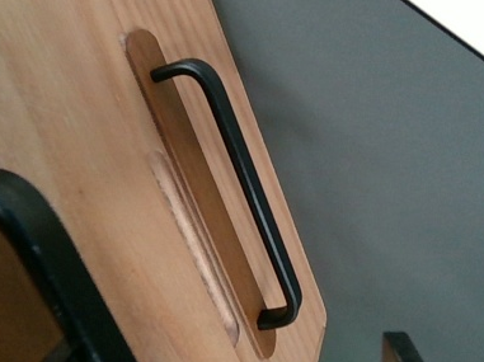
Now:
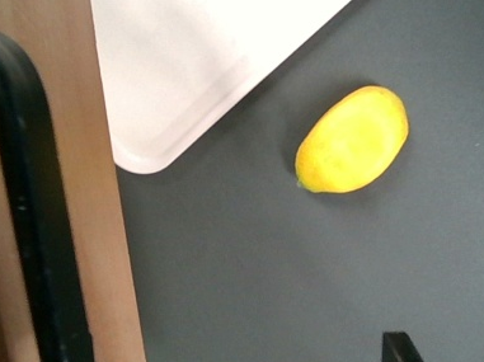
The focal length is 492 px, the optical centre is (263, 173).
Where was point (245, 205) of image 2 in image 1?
out of view
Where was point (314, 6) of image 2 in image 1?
out of view
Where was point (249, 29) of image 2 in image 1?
out of view
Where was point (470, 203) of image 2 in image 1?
out of view
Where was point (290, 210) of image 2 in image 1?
out of view
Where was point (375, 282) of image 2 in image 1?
out of view
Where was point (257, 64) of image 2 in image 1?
out of view
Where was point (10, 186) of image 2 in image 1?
on the gripper
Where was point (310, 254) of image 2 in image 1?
out of view
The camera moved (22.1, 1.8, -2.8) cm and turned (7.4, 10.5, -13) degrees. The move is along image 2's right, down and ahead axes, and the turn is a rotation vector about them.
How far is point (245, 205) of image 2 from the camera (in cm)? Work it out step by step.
Match in image 1: out of view, so can't triangulate
Depth ≈ 37.8 cm
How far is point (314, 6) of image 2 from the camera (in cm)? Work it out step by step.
Match in image 1: out of view, so can't triangulate
Depth ≈ 33.4 cm
